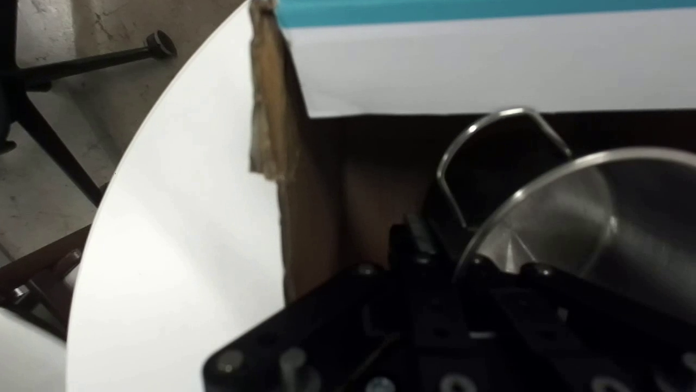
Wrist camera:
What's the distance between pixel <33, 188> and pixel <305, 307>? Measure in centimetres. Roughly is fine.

I get 136 cm.

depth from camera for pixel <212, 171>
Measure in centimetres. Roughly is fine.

It's 28 cm away.

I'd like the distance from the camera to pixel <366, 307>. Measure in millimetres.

I'd say 116 mm.

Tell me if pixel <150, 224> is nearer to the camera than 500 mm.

Yes

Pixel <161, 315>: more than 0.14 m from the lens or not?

Yes

